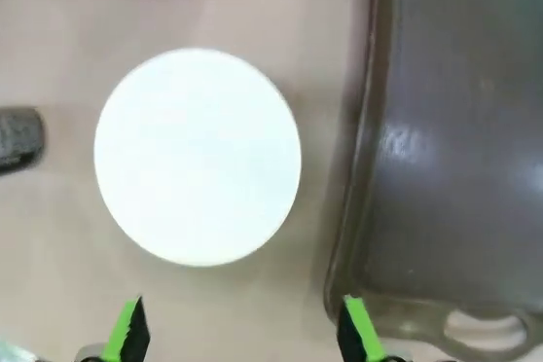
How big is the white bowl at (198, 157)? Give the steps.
True span ≈ 11.4 cm
Opposite edges: (197, 49), (197, 266)
Span in the image = 266 - 49 = 217 px
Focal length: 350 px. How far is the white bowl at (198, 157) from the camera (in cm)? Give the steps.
Depth = focal length × true span / span in the image = 350 × 11.4 / 217 = 18.4 cm
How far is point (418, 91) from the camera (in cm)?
19.0
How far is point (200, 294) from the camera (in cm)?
25.4
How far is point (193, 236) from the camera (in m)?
0.19
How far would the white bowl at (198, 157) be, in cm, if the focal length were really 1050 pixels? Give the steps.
Depth = focal length × true span / span in the image = 1050 × 11.4 / 217 = 55.2 cm
